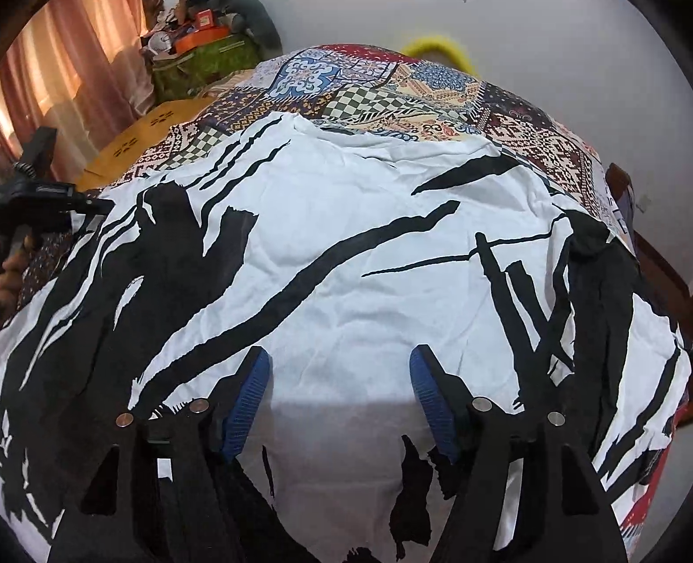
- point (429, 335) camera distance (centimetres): 10.7
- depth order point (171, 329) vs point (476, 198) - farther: point (476, 198)
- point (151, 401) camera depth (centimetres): 9.2
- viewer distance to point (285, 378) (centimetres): 10.2
